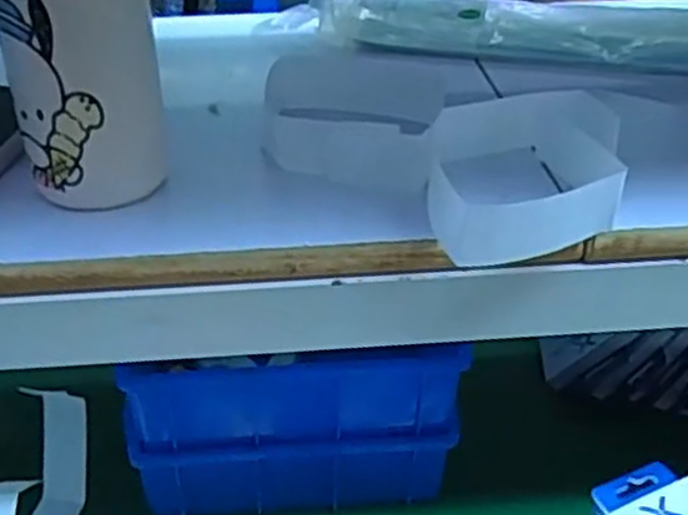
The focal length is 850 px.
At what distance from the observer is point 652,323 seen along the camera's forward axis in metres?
0.397

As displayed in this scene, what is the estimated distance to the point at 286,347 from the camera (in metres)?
0.390

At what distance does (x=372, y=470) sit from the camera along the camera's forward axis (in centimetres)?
51.2

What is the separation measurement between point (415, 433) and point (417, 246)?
0.174 metres

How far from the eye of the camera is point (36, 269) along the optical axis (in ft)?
1.148

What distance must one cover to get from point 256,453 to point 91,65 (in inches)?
9.89

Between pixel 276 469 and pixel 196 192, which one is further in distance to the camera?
pixel 276 469

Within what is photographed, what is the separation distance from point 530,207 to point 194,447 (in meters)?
0.252

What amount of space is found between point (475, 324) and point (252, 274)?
0.347 feet

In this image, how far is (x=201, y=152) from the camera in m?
0.429

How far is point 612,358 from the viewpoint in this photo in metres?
0.598

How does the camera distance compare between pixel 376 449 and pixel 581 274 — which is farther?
pixel 376 449

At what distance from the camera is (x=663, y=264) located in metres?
0.385

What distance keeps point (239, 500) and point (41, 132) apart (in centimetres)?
26.1

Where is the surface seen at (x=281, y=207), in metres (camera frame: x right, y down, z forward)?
(-0.030, -0.023, 0.400)

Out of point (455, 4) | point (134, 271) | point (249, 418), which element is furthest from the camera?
point (455, 4)

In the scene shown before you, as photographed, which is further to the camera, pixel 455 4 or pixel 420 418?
pixel 455 4

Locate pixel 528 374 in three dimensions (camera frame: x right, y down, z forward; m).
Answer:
(0.142, 0.091, 0.658)

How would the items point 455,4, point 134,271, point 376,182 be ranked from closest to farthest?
point 134,271, point 376,182, point 455,4

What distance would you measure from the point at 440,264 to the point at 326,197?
2.64 inches

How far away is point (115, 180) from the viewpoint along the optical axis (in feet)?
1.234

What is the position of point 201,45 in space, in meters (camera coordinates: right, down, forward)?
(-0.091, -0.135, 0.546)

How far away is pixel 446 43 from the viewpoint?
54.2 centimetres
